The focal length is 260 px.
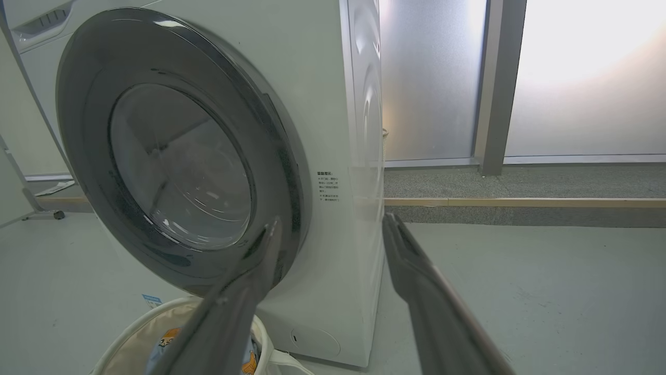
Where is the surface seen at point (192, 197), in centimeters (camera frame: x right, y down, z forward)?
(-28.4, 2.3, 52.3)

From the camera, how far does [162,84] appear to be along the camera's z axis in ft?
1.272

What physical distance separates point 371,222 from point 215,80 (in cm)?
37.2

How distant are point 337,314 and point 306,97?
39.5 centimetres

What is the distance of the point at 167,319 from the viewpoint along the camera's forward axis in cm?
54.2

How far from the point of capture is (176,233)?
52.5 cm

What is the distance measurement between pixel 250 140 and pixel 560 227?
1.176 metres

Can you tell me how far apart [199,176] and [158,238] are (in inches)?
6.39

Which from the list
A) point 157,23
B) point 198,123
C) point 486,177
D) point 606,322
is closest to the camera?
point 157,23

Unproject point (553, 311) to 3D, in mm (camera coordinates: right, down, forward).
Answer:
(589, 331, 650)

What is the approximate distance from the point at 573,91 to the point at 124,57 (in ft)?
4.942

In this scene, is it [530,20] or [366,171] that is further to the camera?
[530,20]

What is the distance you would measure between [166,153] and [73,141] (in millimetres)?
168

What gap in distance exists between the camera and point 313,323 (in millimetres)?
518

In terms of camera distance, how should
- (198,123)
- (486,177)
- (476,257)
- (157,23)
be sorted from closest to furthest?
(157,23) → (198,123) → (476,257) → (486,177)

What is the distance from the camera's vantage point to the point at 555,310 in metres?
0.652

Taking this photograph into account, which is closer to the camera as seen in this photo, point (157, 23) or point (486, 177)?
point (157, 23)

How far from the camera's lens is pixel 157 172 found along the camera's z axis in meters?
0.519

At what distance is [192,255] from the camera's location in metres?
0.500

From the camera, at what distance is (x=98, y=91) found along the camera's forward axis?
413 mm

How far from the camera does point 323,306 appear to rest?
19.23 inches

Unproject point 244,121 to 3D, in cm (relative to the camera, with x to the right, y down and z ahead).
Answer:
(-11.2, -8.4, 33.3)

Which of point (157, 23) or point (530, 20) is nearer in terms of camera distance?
point (157, 23)
